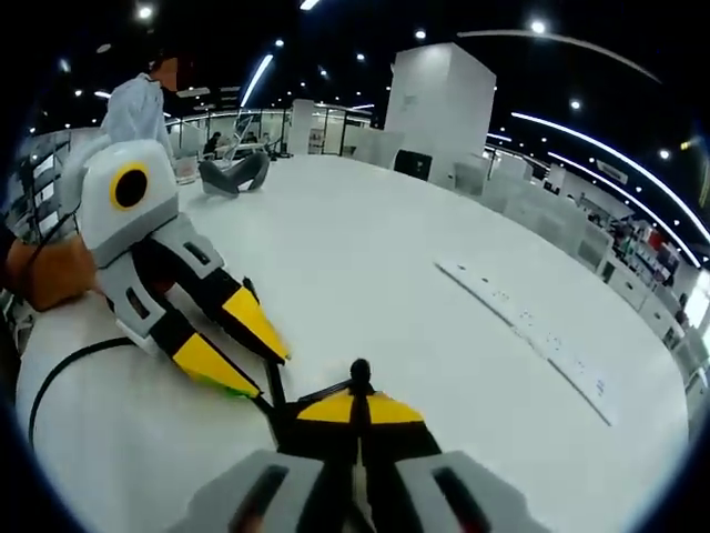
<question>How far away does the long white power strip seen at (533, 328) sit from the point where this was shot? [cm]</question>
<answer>about 20.9 cm</answer>
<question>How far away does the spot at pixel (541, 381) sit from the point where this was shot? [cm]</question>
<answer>about 14.8 cm</answer>
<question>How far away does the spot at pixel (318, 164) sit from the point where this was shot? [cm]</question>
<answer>about 104.6 cm</answer>
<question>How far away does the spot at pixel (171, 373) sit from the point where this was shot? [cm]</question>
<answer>about 11.5 cm</answer>
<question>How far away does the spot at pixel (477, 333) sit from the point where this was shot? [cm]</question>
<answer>about 19.5 cm</answer>
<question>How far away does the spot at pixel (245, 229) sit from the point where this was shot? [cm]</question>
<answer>about 31.3 cm</answer>
